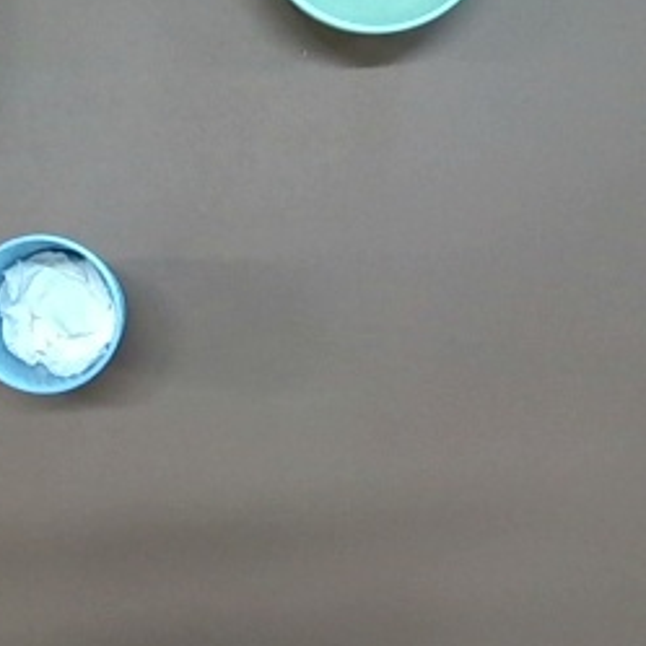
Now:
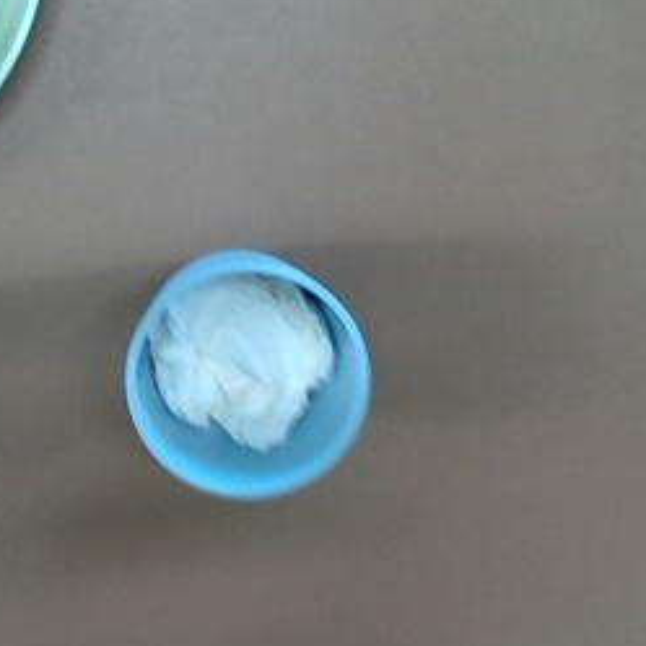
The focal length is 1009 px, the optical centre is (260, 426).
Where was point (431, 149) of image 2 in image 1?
[216, 195]
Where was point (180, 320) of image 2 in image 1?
[17, 287]
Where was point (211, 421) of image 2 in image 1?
[37, 360]
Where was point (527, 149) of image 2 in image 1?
[284, 197]
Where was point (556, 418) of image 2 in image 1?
[313, 394]
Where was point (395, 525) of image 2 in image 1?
[193, 470]
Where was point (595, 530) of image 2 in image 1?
[347, 484]
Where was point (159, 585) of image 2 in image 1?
[17, 506]
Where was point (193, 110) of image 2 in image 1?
[51, 162]
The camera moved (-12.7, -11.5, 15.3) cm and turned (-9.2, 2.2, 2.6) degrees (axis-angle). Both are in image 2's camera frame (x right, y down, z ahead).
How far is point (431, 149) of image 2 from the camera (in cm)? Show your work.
Same point in image 1: (216, 195)
Lens distortion: small
With the camera's turn undone = (216, 195) rotated by (9.2, -2.2, -2.6) degrees = (159, 19)
Parallax in x = 159 - 431 = -272 px
Pixels from centre = 159 - 260 = -101 px
Depth = (focal length * move right - pixels from centre * move ahead) / parallax = (1009 * (-12.7) - (-101) * 15.3) / (-272) = (-12814.3 - (-1545.3)) / (-272) = -11269 / (-272) = 41.4 cm
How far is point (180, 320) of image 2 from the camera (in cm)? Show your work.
Same point in image 1: (17, 287)
Lens distortion: small
With the camera's turn undone = (17, 287) rotated by (9.2, -2.2, -2.6) degrees = (-44, 127)
Parallax in x = -44 - 180 = -224 px
Pixels from centre = -44 - 260 = -304 px
Depth = (focal length * move right - pixels from centre * move ahead) / parallax = (1009 * (-12.7) - (-304) * 15.3) / (-224) = (-12814.3 - (-4651.2)) / (-224) = -8163.1 / (-224) = 36.4 cm
